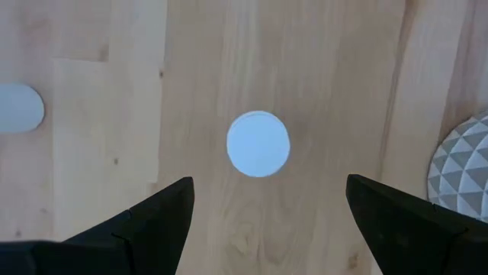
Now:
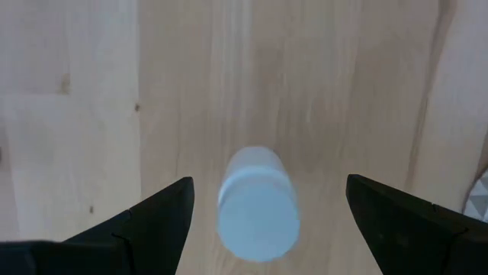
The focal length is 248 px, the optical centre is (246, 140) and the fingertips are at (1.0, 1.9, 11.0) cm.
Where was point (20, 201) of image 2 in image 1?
[58, 154]
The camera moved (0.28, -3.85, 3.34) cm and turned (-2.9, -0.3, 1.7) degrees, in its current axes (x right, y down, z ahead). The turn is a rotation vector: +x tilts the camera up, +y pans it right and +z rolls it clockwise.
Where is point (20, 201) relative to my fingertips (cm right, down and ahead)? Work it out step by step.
Same point in image 1: (58, 154)
Lens distortion: small
Corrected for the turn = (58, 154) rotated by (2.9, 0.3, -1.7) degrees = (61, 147)
Disparity in y = 147 - 201 = -54 px
Pixels from centre = 147 - 140 = 7 px
Depth = (focal length * move down - pixels from centre * move ahead) / disparity = (248 * (-3.85) - 7 * 3.34) / (-54) = (-954.8 - 23.38) / (-54) = -978.18 / (-54) = 18.1 cm
Right of the camera ≈ -16.7 cm
Down from the camera ≈ 4.5 cm
Offset = (right, down, depth) - fingertips = (-16.7, 4.5, 18.1) - (1.0, 1.9, 11.0) = (-17.7, 2.6, 7.1) cm
Would the fingertips close on that exact spot? no
